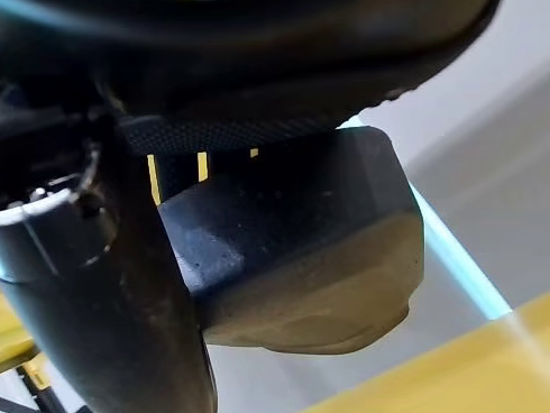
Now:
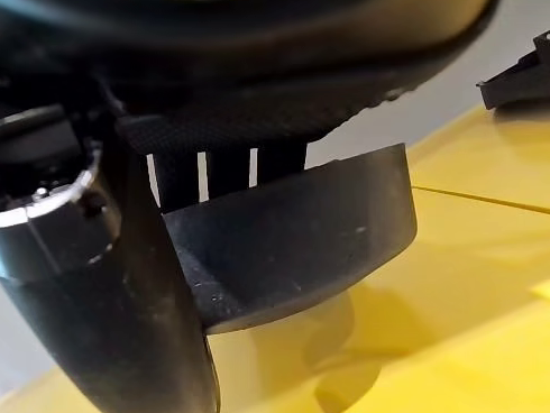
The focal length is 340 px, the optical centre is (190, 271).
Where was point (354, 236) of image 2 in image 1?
moved
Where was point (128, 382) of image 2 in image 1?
on the gripper
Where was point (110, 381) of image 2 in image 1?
on the gripper
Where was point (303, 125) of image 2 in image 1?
on the gripper
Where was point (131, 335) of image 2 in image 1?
on the gripper
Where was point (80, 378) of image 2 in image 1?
on the gripper
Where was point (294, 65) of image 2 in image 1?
on the gripper
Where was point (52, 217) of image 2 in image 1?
on the gripper
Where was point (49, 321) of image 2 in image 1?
on the gripper
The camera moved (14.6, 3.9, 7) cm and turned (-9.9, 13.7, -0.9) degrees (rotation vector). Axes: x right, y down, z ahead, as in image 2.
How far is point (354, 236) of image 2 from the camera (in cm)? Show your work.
Match in image 1: it moved, so can't triangulate
Estimated depth ≈ 8.7 cm
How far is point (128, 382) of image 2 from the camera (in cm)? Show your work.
Match in image 1: it moves with the camera, so can't triangulate
Estimated depth ≈ 7.3 cm
